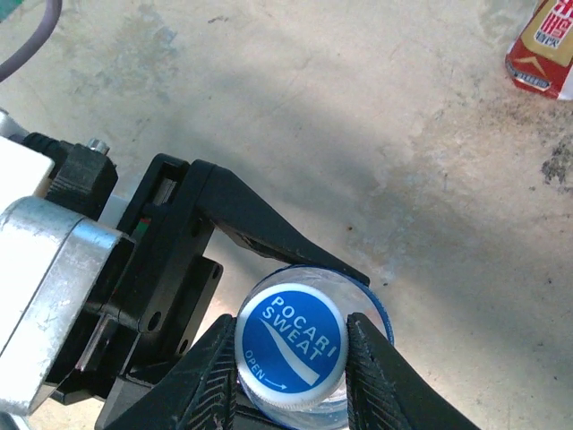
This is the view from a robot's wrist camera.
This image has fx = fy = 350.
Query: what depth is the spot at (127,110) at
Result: 34.3 centimetres.
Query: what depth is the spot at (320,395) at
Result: 8.4 centimetres.
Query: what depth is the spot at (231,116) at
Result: 31.7 centimetres.
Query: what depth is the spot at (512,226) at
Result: 24.2 centimetres.
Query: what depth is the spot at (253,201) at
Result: 14.6 centimetres.
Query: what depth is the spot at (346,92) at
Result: 30.2 centimetres.
